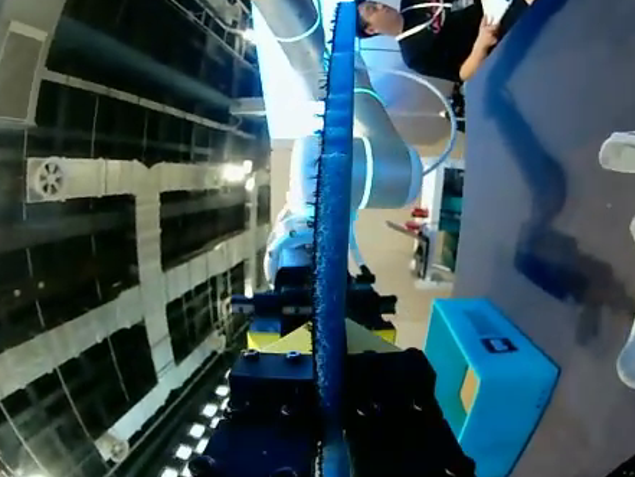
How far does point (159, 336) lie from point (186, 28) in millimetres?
5160

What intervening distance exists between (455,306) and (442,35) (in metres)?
1.184

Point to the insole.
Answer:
[333, 183]

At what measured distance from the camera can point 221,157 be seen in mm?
5516

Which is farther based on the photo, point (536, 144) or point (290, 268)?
point (536, 144)

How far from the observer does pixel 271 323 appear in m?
0.241

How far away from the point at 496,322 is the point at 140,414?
5406 millimetres

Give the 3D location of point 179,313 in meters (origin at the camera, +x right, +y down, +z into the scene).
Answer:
(-2.430, 1.365, 4.891)

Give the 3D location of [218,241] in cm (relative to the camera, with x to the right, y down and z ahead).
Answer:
(-195.3, 8.4, 579.1)

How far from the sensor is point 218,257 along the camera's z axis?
582.3 cm

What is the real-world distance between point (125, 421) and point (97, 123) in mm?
4391

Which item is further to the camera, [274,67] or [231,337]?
[231,337]

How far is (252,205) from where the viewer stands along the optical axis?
6.668 metres

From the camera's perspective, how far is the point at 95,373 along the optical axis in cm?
311.9

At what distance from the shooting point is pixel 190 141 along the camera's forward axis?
4.715 meters

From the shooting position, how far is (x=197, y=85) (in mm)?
4492

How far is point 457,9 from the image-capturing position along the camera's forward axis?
0.962 metres

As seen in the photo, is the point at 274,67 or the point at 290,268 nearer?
the point at 290,268
